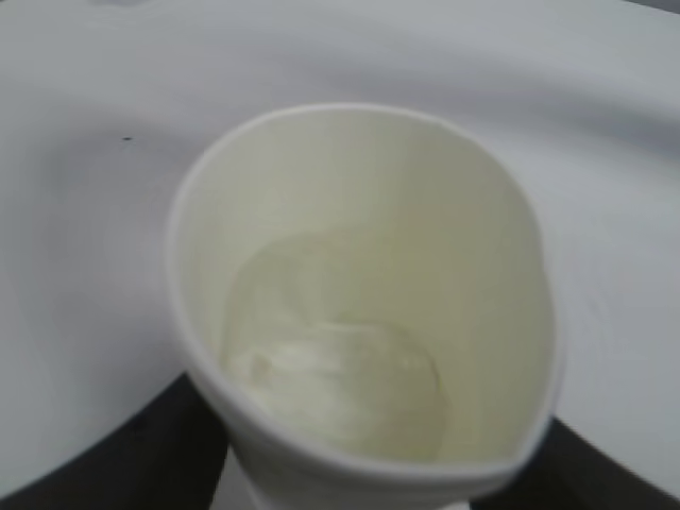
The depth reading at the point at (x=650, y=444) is 193 mm.
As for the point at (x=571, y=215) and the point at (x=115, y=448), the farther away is the point at (x=571, y=215).
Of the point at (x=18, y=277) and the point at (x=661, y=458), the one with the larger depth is the point at (x=18, y=277).
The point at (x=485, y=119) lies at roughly 359 mm from the camera.
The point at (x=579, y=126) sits 361 mm from the camera.
